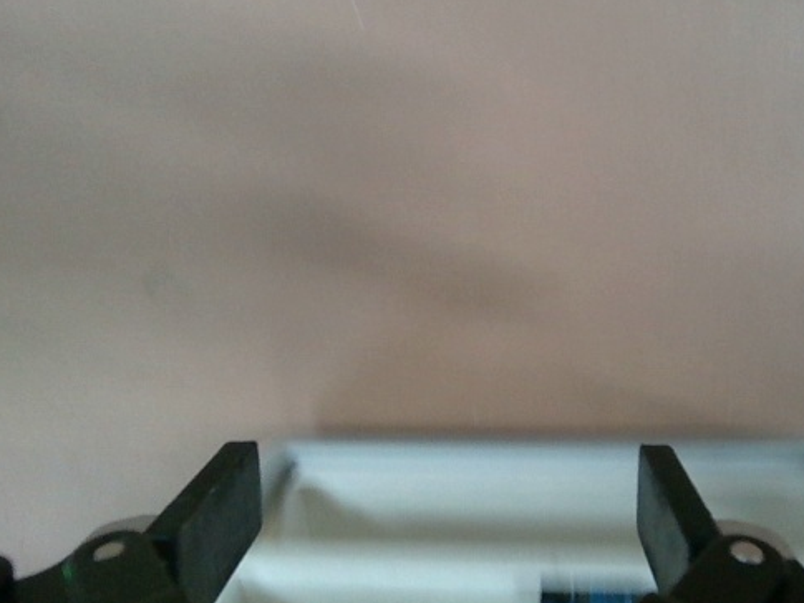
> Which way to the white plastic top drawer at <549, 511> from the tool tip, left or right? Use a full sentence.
To center on the white plastic top drawer at <549, 511>, the arm must translate right.
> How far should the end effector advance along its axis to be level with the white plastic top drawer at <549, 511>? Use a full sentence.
Along where the gripper points, the separation between its tips and the white plastic top drawer at <549, 511> is 0.135 meters.
